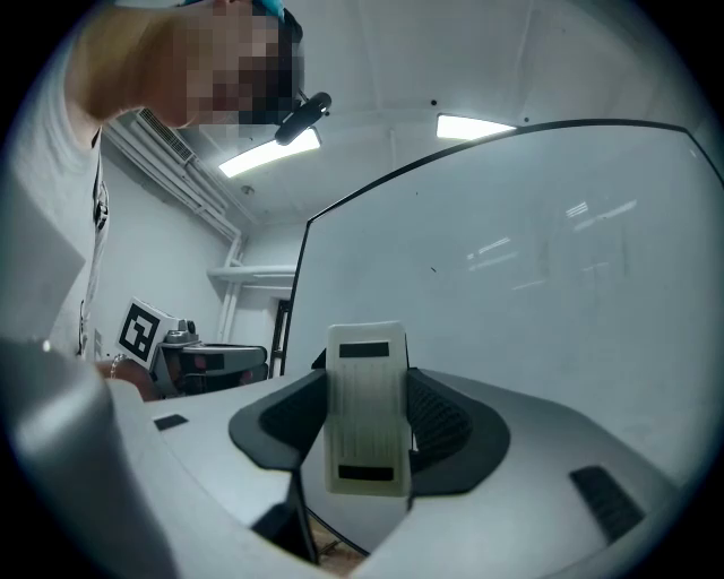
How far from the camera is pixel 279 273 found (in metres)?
2.002

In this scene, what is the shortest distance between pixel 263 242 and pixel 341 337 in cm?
318.3

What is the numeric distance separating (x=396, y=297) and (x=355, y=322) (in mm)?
94

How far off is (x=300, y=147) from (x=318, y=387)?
179.0 centimetres

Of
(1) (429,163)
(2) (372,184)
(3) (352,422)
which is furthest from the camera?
(2) (372,184)

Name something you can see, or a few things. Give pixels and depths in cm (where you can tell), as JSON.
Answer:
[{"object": "eraser", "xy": [367, 407], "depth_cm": 8.5}, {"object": "whiteboard", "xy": [543, 271]}]

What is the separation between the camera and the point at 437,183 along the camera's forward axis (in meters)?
0.286

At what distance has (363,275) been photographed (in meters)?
0.341

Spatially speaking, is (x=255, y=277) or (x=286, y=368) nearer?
(x=286, y=368)

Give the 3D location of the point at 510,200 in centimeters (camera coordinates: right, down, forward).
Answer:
(21.7, -13.3, 19.5)

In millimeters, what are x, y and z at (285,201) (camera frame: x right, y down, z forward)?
(-1304, -1401, 2428)

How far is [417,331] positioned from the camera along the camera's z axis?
24.1cm

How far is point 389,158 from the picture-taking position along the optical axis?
169.5 cm

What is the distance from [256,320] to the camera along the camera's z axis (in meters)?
2.345

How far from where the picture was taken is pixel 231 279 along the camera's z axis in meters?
2.295

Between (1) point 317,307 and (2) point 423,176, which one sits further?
(1) point 317,307

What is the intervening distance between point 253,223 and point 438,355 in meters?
3.534

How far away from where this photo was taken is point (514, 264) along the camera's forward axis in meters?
0.180
